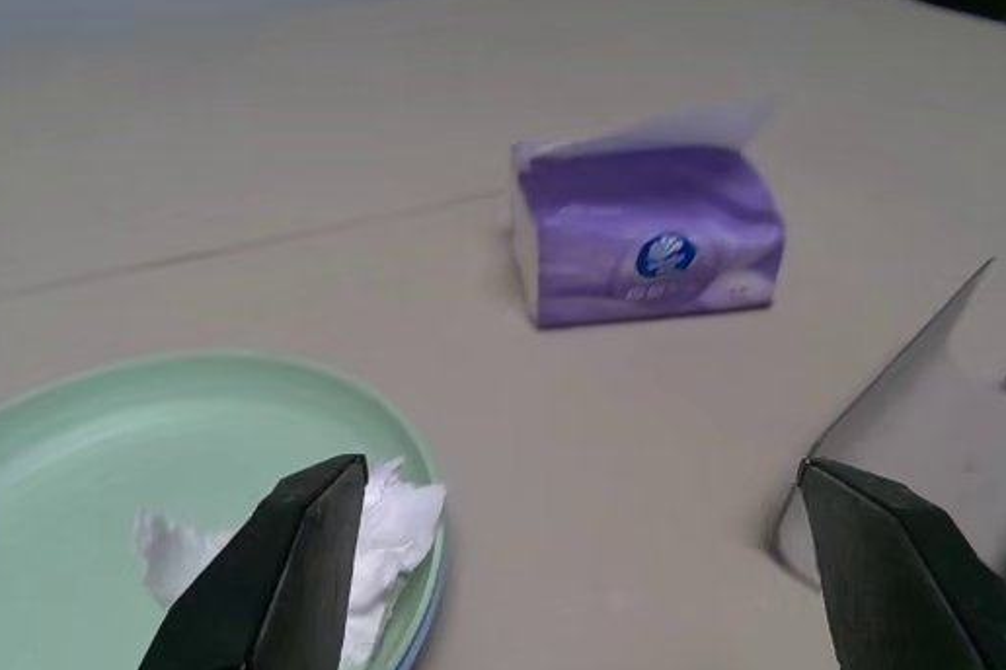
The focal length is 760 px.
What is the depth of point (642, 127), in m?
0.353
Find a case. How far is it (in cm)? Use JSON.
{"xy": [979, 437], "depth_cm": 29.6}
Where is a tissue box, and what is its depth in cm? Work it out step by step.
Location: (646, 234)
Endpoints: (633, 128), (660, 317)
Size in the image = sqrt((660 - 633)^2 + (317 - 128)^2) = 191 px
True size: about 8.8 cm
Depth = focal length * true size / size in the image = 760 * 8.8 / 191 = 35.0 cm
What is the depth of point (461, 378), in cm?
33.2
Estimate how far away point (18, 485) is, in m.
0.266
